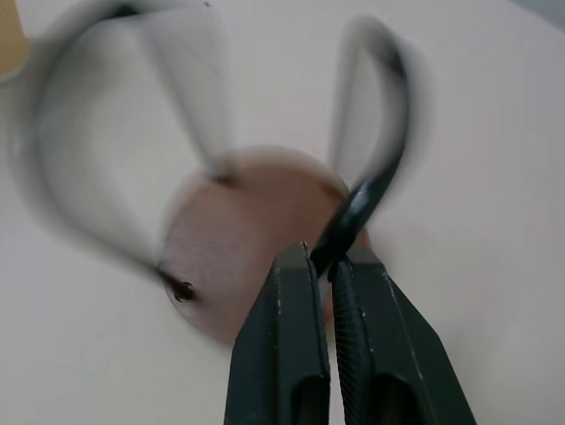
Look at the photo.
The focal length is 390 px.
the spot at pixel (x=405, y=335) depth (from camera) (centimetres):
6.5
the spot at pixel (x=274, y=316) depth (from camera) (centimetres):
6.8
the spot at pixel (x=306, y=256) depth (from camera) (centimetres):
8.2
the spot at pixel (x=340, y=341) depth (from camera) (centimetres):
7.6
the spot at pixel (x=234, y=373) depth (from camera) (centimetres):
6.1
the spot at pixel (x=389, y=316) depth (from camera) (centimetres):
6.8
